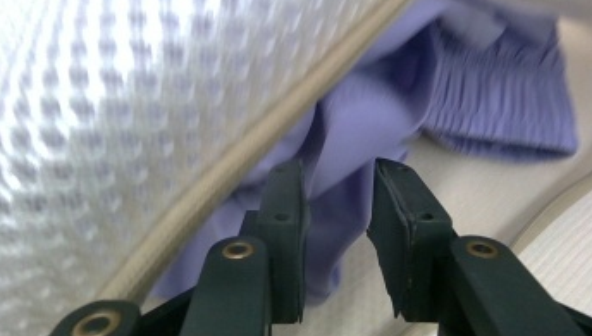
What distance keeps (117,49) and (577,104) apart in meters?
0.21

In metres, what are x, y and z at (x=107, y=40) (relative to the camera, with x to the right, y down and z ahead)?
(-0.039, -0.026, 0.077)

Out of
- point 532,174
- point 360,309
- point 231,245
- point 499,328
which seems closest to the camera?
point 499,328

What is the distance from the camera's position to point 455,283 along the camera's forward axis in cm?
6.4

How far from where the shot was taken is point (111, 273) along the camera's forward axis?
0.264 feet

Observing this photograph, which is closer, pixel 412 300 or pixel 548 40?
pixel 412 300

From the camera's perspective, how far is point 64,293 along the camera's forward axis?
0.269ft

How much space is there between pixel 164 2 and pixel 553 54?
178mm

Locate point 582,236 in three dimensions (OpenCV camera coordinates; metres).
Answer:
(0.120, 0.029, 0.153)

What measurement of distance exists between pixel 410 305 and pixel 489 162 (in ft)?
0.39

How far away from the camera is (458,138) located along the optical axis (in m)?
0.17

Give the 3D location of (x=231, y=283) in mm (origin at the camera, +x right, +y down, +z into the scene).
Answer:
(-10, 19, 61)

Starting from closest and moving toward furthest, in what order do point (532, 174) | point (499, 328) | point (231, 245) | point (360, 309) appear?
1. point (499, 328)
2. point (231, 245)
3. point (360, 309)
4. point (532, 174)

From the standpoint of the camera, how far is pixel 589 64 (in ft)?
0.63

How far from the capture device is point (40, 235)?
8.3cm

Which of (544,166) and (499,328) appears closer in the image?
(499,328)

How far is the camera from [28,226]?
0.08m

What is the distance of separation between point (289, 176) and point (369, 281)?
0.226ft

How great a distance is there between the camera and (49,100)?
0.08 metres

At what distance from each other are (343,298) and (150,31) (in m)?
0.11

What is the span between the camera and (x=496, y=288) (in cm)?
5.6

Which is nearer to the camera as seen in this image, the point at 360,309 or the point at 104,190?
the point at 104,190

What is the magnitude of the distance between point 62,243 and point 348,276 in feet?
0.31
